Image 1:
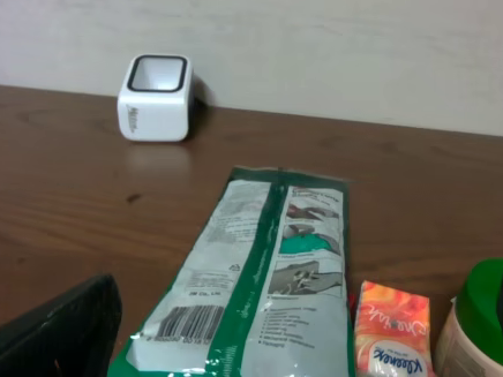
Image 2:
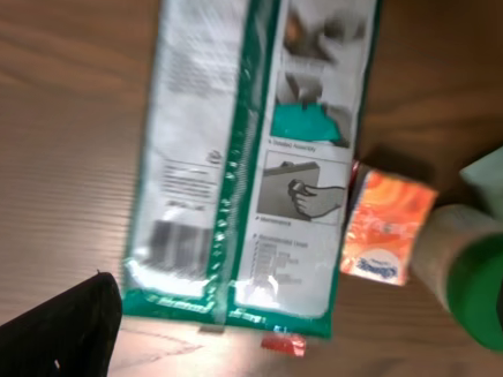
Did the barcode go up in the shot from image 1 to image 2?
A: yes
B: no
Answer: A
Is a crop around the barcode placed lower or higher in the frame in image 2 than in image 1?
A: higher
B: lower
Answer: A
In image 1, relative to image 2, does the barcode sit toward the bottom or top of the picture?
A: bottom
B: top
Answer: A
